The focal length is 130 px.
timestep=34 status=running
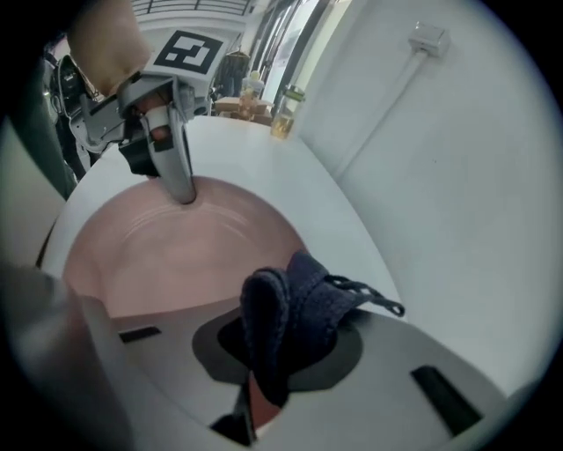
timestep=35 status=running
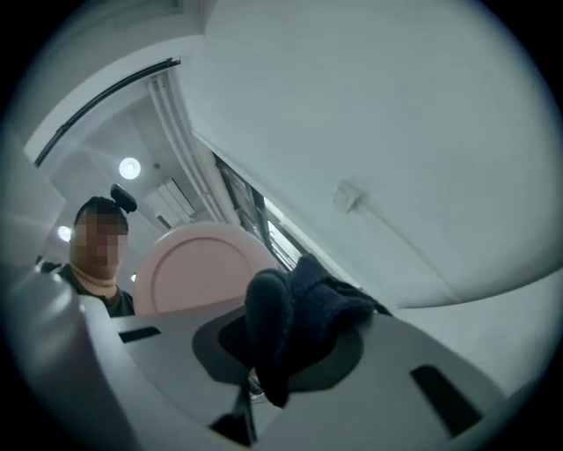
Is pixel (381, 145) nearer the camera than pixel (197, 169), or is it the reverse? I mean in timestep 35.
Pixel (381, 145)
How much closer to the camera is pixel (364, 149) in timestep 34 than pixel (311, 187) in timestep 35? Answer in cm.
25.5 cm
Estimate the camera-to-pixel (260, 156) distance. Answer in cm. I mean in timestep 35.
74.4 cm
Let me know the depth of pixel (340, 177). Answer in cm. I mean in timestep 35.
41.5 cm
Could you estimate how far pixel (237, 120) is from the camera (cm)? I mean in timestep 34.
41.3 cm
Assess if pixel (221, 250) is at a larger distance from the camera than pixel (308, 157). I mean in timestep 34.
No
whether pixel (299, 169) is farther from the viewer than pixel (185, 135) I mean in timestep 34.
Yes
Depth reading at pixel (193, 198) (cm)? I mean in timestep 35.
377.3 cm
